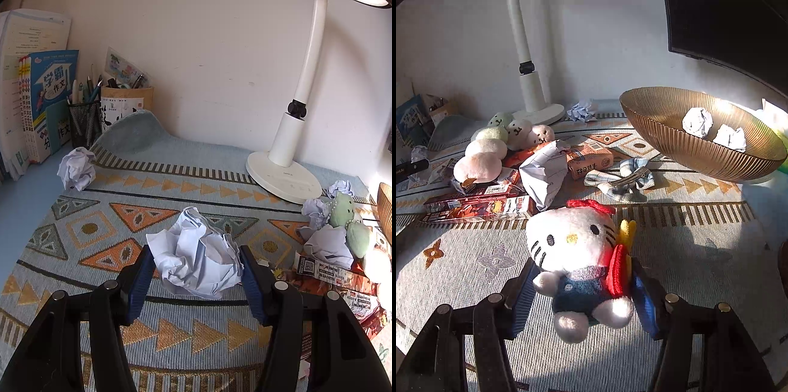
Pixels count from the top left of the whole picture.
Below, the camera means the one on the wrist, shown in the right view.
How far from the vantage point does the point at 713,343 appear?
1.73 inches

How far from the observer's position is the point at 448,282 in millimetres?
127

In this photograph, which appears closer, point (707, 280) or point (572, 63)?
point (707, 280)

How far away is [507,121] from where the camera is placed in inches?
9.59

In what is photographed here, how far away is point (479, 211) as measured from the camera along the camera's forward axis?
0.560 ft

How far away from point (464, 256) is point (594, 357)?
0.506 feet

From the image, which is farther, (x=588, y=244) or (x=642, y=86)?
(x=642, y=86)

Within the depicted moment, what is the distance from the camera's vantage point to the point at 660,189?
0.653ft

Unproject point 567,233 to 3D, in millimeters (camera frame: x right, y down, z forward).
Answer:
(-13, 20, 98)

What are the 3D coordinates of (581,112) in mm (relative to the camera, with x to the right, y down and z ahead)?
(-18, -159, 328)

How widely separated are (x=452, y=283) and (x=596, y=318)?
0.483ft

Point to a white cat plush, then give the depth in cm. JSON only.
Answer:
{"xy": [570, 238], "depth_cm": 9.7}

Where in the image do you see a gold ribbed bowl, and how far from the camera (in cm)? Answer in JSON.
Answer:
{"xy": [700, 157], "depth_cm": 15.5}

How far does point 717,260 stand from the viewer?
0.131m

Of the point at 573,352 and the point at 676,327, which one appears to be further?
the point at 573,352

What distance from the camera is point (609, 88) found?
42.7 centimetres

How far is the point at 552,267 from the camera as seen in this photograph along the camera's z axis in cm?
9.4

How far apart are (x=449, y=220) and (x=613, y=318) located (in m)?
0.218

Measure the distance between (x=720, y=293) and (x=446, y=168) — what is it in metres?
0.369
